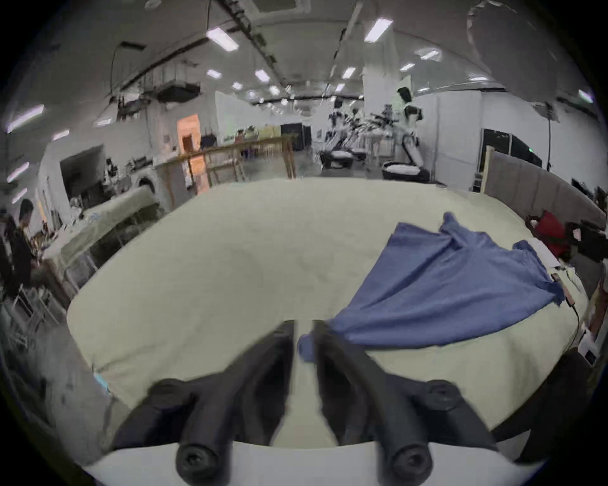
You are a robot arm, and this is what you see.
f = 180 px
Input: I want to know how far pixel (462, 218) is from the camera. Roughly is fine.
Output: 52 centimetres
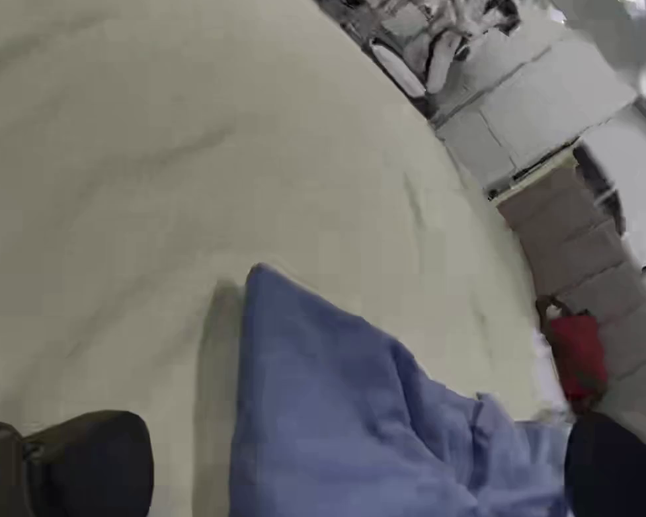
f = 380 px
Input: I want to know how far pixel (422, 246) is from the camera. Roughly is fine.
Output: 46 centimetres
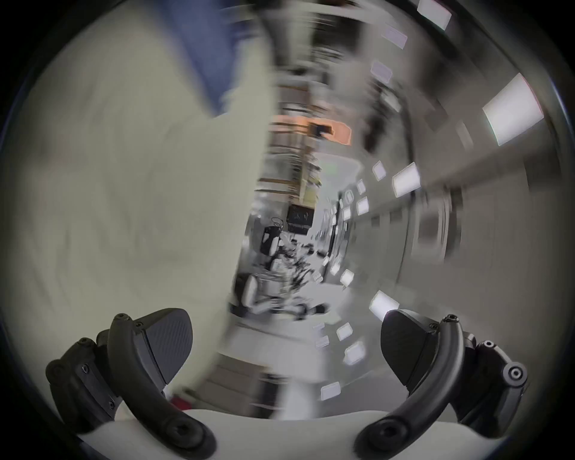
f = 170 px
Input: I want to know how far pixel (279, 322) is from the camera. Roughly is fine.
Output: 339 centimetres
